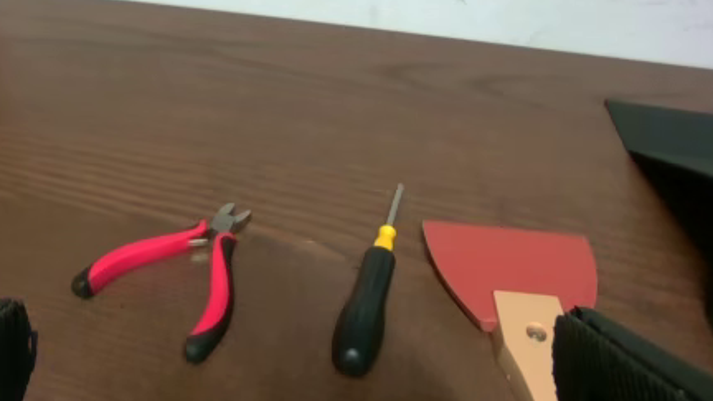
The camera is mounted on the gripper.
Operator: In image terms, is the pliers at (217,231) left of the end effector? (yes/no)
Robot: yes
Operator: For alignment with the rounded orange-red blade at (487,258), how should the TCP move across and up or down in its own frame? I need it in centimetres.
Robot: right: 11.0 centimetres, then down: 12.1 centimetres
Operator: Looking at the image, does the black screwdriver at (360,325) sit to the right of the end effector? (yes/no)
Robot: yes
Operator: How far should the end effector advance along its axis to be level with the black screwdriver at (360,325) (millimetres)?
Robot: 126 millimetres
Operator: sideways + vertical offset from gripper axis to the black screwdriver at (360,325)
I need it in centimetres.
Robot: right: 3.2 centimetres, then down: 12.3 centimetres
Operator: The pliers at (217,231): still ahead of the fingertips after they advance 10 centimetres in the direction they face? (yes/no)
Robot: yes
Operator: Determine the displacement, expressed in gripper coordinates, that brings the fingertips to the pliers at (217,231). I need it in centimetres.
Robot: left: 4.8 centimetres, then down: 11.7 centimetres, then forward: 19.7 centimetres
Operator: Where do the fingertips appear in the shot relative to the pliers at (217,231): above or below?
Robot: below
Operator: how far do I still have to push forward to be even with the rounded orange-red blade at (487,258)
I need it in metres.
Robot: 0.176 metres
